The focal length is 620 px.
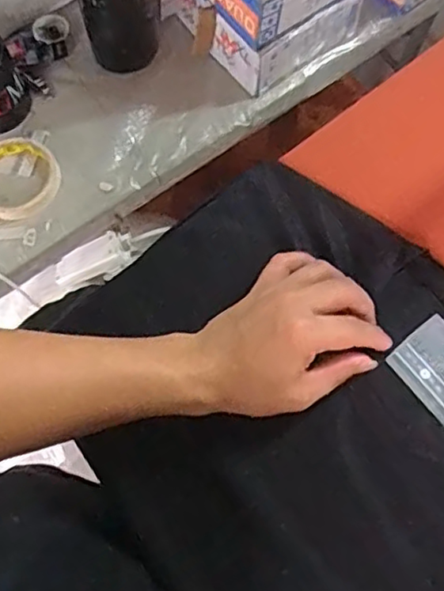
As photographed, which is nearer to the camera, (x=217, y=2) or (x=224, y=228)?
(x=224, y=228)

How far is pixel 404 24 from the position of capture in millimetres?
771

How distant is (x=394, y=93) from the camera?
55.1 cm

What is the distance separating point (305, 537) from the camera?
0.481 metres

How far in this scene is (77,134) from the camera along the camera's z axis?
712 mm

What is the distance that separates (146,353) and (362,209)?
0.738 ft

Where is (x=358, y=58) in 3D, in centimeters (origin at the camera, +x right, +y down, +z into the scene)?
(17.5, -30.4, 76.5)

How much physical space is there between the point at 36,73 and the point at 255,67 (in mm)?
271

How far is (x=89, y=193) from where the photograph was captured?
680 mm

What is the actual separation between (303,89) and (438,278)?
0.350 m

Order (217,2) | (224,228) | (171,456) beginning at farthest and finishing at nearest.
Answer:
(217,2), (224,228), (171,456)

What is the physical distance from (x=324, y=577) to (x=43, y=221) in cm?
44.0

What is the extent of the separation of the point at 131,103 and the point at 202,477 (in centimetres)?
45.2

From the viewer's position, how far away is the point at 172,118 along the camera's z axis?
71.8 cm

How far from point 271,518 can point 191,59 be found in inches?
20.21

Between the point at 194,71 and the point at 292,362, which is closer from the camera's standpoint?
the point at 292,362

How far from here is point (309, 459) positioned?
0.484 meters

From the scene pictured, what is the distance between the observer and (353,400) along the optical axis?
0.485 m

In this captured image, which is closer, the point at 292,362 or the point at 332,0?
the point at 292,362

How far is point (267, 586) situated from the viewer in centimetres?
47.6

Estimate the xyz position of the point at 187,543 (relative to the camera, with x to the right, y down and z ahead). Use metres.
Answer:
(-0.026, 0.178, 0.474)

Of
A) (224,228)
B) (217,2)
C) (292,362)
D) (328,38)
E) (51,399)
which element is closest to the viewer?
(51,399)

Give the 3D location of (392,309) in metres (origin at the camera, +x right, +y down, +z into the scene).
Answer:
(0.135, 0.010, 0.498)
